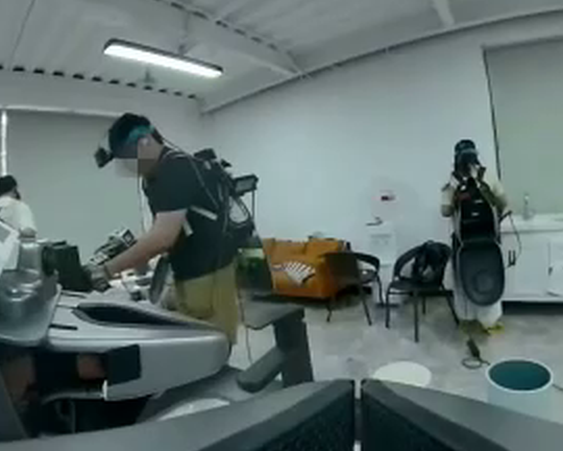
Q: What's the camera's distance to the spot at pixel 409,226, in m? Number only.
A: 2.905
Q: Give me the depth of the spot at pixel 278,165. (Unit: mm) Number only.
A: 3851
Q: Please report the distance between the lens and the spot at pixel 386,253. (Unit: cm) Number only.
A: 277.9
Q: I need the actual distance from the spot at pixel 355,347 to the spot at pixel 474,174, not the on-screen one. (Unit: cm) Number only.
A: 150.3
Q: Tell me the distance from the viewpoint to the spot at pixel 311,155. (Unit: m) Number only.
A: 3.543
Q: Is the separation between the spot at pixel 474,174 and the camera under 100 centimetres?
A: no
